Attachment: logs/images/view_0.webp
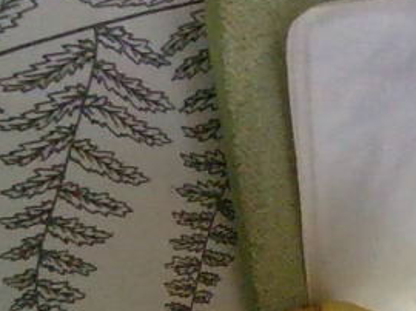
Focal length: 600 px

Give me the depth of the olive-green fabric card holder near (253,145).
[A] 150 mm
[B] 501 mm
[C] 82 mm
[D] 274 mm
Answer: C
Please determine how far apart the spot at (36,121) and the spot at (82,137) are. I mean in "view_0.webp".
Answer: 6 mm.
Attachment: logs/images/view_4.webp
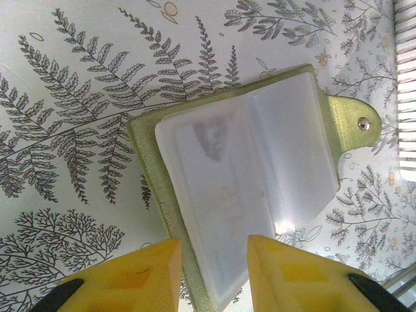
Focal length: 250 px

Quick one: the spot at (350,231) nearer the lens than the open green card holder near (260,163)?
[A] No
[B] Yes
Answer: A
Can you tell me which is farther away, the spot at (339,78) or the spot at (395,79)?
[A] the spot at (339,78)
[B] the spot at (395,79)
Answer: B
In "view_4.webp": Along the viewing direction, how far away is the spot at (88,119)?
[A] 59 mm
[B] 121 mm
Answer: B
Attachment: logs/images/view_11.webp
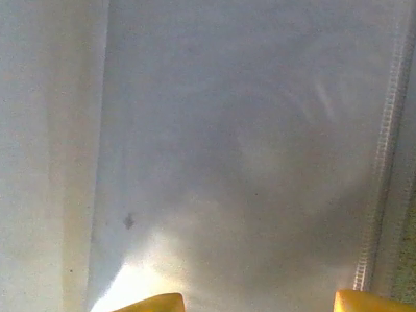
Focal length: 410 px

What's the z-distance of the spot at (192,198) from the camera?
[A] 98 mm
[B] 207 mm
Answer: A
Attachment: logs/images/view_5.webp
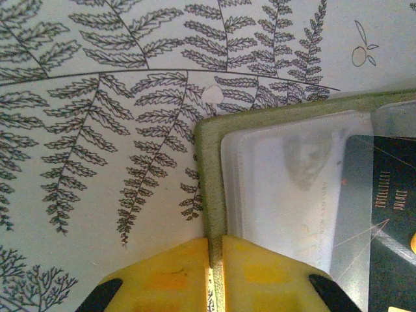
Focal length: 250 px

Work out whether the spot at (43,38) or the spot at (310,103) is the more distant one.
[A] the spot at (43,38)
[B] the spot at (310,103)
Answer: B
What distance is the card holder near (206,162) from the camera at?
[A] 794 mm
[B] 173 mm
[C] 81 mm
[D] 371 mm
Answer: C
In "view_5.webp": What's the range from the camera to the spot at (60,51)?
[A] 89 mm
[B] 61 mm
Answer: B
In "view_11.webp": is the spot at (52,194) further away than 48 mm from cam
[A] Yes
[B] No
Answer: A
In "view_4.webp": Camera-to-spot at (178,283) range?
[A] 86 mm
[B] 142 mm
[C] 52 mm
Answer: A
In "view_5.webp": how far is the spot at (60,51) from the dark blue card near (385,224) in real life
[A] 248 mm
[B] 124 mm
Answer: B
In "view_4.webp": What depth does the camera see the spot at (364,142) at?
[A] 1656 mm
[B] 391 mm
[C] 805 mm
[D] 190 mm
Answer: D
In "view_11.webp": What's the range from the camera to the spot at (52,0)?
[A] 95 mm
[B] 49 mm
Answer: A
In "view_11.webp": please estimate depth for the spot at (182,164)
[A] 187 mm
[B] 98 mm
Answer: B
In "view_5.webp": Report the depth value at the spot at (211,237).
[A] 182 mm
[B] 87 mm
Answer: B
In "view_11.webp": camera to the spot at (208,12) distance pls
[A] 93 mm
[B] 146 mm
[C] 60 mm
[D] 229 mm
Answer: A
